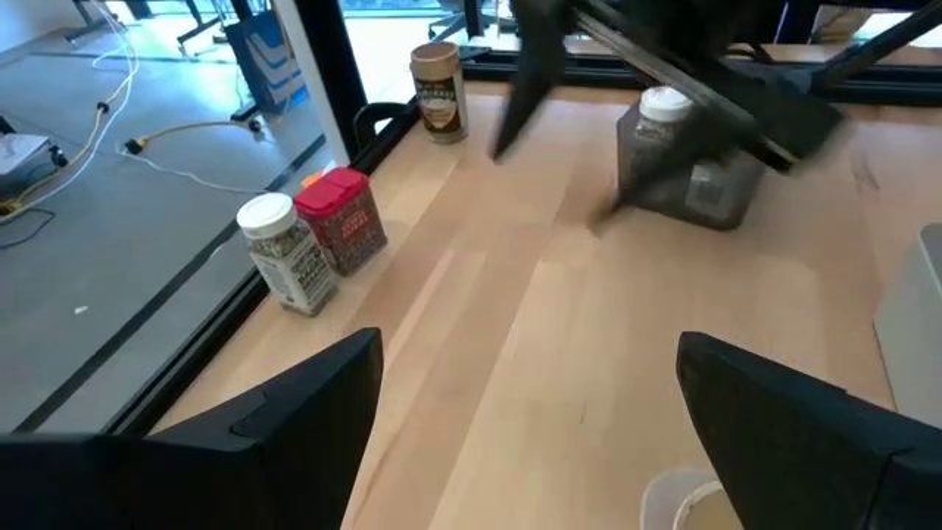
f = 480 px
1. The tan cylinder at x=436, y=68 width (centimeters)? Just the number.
5.6
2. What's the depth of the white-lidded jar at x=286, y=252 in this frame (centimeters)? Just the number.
38.8
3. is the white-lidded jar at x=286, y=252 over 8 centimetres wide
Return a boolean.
false
